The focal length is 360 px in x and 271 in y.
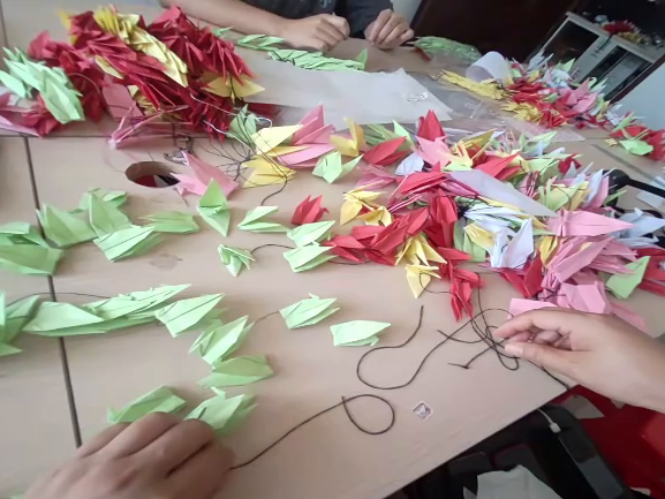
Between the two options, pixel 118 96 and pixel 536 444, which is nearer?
pixel 118 96

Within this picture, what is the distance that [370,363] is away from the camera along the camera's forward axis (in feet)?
0.980

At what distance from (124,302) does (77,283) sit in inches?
2.11

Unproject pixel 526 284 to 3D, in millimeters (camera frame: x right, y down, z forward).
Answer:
(221, 54, 403)

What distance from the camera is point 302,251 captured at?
0.357 m

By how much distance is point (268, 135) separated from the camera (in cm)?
45.8

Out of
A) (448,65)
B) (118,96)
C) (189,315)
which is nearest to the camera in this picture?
(189,315)

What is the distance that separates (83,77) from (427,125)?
42.6 centimetres

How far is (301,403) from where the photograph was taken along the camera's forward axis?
259mm

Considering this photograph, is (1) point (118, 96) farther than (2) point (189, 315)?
Yes

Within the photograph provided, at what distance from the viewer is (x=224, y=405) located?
227 millimetres

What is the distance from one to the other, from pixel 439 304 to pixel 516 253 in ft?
0.427

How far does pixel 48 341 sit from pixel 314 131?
377 millimetres

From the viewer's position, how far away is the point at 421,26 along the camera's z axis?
69.52 inches

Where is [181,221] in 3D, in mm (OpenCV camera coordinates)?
(-139, -33, 345)

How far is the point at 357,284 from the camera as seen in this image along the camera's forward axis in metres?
0.357

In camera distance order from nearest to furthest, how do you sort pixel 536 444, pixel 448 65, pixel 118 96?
pixel 118 96, pixel 536 444, pixel 448 65

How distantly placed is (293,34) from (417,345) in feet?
2.407

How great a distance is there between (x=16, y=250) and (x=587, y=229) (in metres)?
0.549

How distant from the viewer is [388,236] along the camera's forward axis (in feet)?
1.201

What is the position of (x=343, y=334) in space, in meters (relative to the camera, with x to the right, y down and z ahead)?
(0.010, 0.096, 0.302)

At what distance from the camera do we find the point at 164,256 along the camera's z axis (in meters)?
0.326
